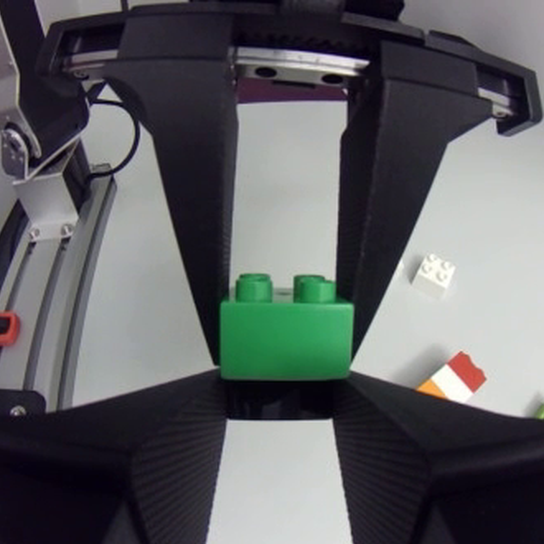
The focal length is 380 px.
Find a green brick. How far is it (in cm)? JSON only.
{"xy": [284, 327], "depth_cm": 8.9}
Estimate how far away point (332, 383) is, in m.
0.100
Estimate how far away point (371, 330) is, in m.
0.307
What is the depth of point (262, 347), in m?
0.089
